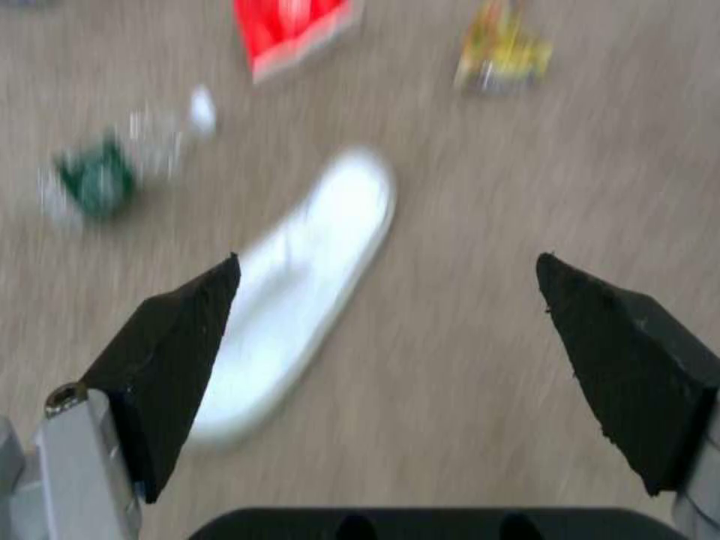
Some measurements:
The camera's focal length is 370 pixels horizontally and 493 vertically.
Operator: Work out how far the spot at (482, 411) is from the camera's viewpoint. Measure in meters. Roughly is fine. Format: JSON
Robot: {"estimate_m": 0.30}
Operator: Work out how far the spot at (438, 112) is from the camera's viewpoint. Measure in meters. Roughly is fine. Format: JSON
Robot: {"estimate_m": 0.40}
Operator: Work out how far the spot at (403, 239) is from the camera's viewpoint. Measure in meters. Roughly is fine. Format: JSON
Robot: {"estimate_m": 0.35}
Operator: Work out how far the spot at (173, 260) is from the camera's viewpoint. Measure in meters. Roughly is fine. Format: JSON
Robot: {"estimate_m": 0.34}
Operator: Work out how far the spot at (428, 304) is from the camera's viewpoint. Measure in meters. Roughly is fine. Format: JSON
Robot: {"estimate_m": 0.33}
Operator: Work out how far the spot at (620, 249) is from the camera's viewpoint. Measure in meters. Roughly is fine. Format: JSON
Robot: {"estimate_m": 0.35}
